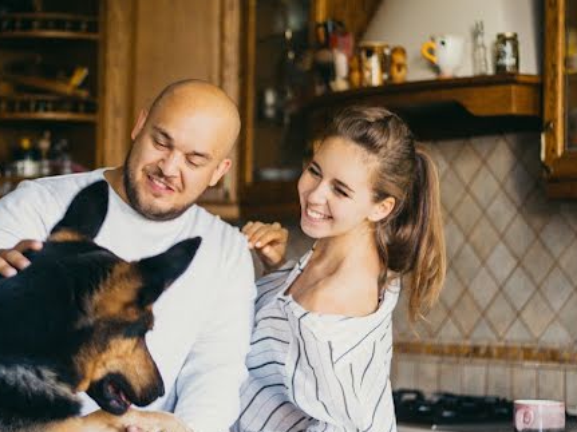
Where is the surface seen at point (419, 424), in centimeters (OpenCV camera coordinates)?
(35, 56, 362)

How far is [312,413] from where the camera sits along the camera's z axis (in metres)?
2.32

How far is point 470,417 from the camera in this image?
3.63m

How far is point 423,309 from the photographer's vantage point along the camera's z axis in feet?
8.57

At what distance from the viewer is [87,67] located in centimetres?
452

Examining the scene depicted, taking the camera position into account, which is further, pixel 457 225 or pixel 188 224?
pixel 457 225

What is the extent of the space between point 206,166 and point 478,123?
73.1 inches

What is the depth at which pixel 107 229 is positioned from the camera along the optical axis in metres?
2.16

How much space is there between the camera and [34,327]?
168 cm

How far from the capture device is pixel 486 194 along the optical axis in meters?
3.99

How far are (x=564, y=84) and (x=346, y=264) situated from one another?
1214 mm

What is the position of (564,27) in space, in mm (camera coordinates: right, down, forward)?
(692, -475, 3414)

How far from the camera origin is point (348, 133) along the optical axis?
97.6 inches

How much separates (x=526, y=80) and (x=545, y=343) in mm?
778

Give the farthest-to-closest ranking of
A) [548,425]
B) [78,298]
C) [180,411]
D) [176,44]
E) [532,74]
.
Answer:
[176,44], [532,74], [548,425], [180,411], [78,298]

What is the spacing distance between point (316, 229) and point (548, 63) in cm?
122

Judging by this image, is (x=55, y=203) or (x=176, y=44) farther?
(x=176, y=44)

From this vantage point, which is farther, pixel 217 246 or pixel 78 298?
pixel 217 246

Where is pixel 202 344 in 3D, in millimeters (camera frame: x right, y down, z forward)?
(-143, 214, 2231)

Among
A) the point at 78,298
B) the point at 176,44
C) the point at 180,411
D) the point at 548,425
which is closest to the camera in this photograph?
the point at 78,298

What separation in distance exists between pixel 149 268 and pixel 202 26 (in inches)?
99.1

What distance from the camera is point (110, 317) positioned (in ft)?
6.09

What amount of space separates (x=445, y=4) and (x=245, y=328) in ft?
5.43
